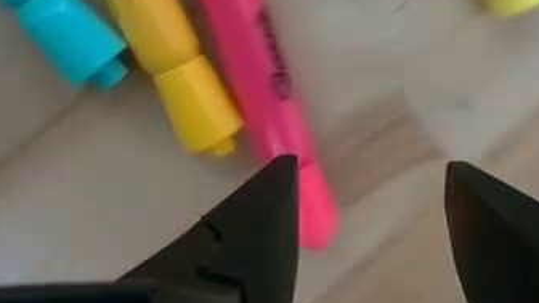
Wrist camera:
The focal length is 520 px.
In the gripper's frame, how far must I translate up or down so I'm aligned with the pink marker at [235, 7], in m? up 0.029
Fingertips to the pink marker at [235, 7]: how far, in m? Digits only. 0.061
